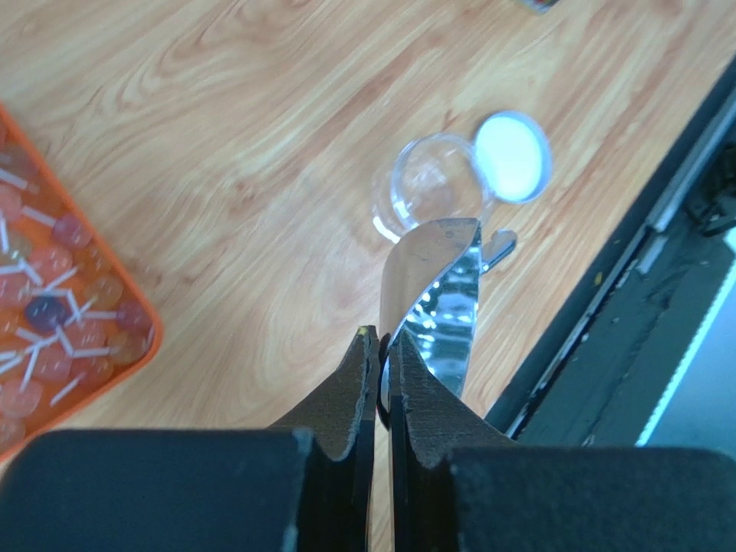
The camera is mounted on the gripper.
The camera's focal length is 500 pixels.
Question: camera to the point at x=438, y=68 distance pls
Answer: 0.446m.

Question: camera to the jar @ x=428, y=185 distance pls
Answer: 0.431m.

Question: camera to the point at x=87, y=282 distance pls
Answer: 0.329m.

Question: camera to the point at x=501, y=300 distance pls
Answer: 0.449m.

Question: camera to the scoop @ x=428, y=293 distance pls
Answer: 0.136m.

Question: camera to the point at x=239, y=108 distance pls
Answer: 0.379m.

